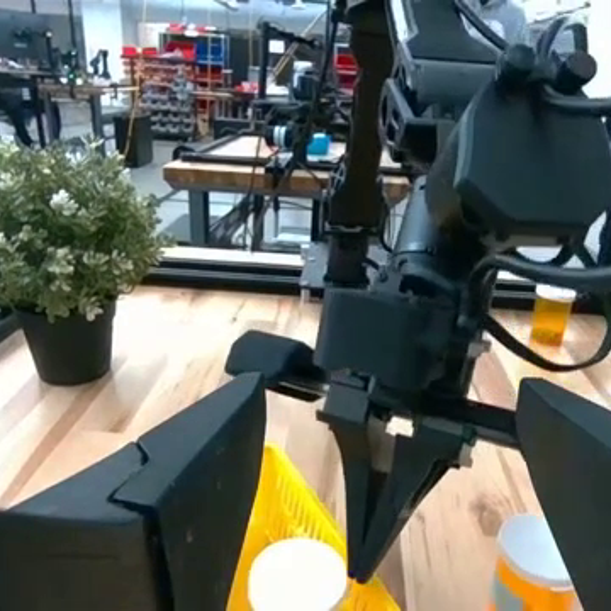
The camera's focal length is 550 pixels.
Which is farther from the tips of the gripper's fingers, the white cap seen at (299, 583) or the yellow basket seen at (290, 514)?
yellow basket
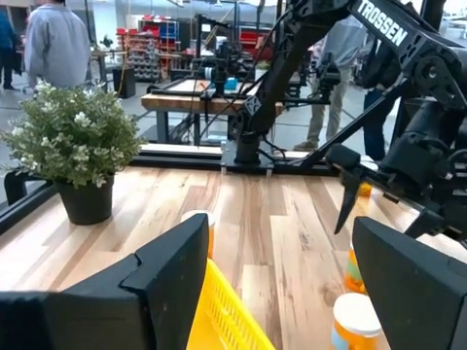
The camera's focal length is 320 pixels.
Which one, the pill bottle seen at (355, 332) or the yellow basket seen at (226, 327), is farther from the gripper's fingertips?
yellow basket
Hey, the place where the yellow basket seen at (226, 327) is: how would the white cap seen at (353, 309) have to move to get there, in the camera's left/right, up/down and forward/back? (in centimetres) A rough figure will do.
left: 12 / down: 3 / forward: 3
